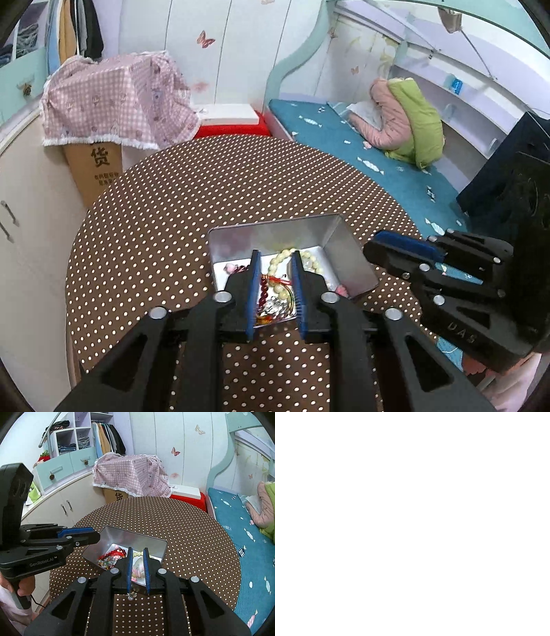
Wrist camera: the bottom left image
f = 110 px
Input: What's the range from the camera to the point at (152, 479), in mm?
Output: 1201 mm
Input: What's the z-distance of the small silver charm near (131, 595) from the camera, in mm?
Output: 171 mm
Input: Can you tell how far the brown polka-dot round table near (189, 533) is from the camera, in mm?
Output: 289 mm
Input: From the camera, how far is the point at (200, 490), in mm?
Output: 1319 mm
